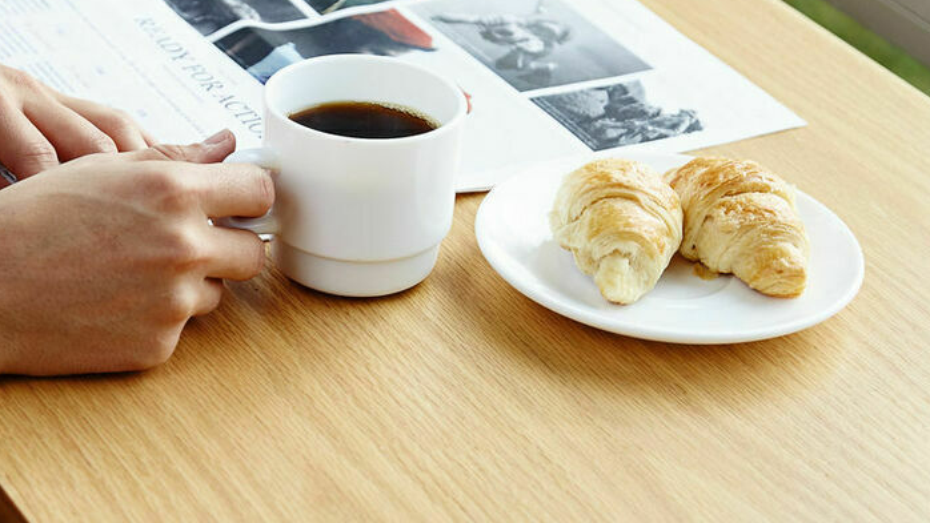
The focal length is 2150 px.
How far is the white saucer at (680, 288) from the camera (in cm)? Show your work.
Edges: (476, 232), (861, 286)
Actual span ≈ 16.7 cm
Span in pixels = √((861 - 476)² + (286 - 232)²) = 389 px
Depth = focal length · actual span / span in pixels = 2150 · 16.7 / 389 = 92.3 cm
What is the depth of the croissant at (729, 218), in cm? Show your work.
Edges: (679, 248), (809, 248)
Actual span ≈ 5.6 cm
Span in pixels = 809 - 679 = 130 px
Depth = focal length · actual span / span in pixels = 2150 · 5.6 / 130 = 92.6 cm
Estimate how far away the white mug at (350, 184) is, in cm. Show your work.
Edges: (350, 54), (350, 296)
Actual span ≈ 10.3 cm
Span in pixels = 296 - 54 = 242 px
Depth = focal length · actual span / span in pixels = 2150 · 10.3 / 242 = 91.5 cm
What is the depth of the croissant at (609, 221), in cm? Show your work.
Edges: (569, 171), (659, 278)
Actual span ≈ 5.9 cm
Span in pixels = √((659 - 569)² + (278 - 171)²) = 140 px
Depth = focal length · actual span / span in pixels = 2150 · 5.9 / 140 = 90.6 cm
